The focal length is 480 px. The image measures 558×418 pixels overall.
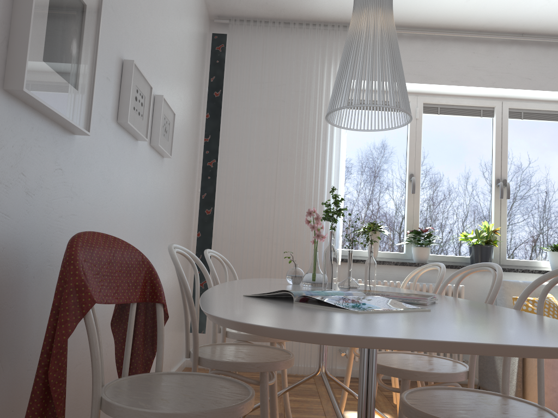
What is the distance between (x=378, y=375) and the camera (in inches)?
77.4

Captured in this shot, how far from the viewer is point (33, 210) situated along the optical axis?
137cm

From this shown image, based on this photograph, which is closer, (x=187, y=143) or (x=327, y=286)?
(x=327, y=286)

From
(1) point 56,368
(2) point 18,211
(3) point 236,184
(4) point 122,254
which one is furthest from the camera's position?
(3) point 236,184

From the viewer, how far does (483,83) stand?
4085 millimetres

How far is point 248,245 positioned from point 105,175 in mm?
2046

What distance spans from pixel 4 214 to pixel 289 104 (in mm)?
3012

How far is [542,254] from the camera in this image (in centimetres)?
420

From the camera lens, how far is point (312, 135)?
395 centimetres

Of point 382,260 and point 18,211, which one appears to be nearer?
point 18,211

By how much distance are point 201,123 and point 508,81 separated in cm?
261

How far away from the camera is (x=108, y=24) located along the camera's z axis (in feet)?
6.07

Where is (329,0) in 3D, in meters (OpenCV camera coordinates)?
(0.39, -1.68, 3.73)

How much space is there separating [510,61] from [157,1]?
10.0 ft

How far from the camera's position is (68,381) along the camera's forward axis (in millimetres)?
1684

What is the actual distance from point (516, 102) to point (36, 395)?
4377 mm

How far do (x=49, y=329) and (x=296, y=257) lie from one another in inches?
109

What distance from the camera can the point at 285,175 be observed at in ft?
13.0

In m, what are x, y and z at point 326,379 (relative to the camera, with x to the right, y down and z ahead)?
(0.21, 0.72, 2.16)

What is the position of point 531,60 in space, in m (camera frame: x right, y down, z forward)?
(2.14, -1.33, 4.10)

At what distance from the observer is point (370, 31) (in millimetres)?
1587

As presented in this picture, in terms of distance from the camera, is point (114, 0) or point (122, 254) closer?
point (122, 254)

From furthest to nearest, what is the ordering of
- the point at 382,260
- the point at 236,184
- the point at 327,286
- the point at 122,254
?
the point at 382,260 > the point at 236,184 > the point at 327,286 > the point at 122,254
